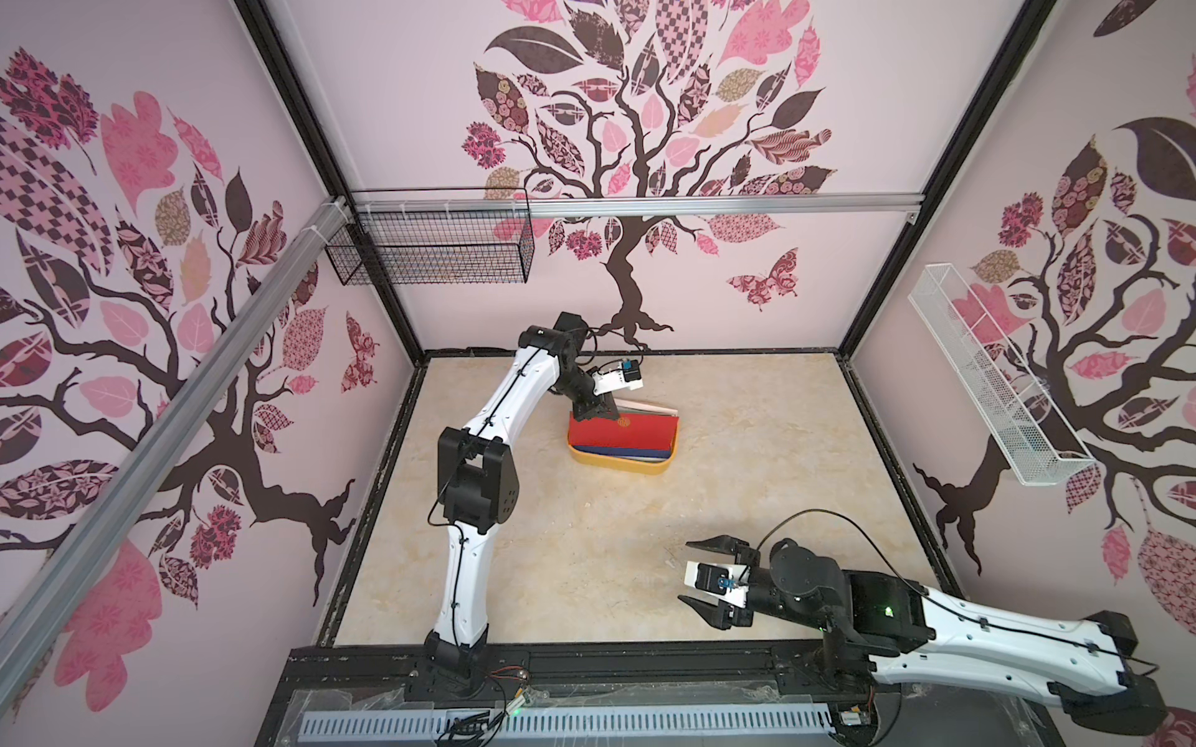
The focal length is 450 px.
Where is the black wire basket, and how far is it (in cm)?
(363, 252), 100.1 cm
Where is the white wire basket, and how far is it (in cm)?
(1018, 418), 76.0 cm
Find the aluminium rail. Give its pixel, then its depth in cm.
(122, 505), 48.6 cm
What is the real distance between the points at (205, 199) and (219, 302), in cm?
14.0
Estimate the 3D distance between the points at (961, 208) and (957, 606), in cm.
79.1
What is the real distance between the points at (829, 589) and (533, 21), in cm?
93.4
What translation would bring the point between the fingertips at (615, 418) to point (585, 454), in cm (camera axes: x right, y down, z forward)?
-6.2, 8.0, 5.9
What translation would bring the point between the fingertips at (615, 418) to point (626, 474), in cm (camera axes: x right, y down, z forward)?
2.6, 12.6, 8.2
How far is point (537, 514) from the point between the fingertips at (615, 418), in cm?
26.4
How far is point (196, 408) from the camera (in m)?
0.571
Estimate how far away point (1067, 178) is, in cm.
67.4
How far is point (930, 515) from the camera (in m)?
0.969
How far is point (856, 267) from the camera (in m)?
1.092
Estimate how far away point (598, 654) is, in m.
0.784
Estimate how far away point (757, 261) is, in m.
1.082
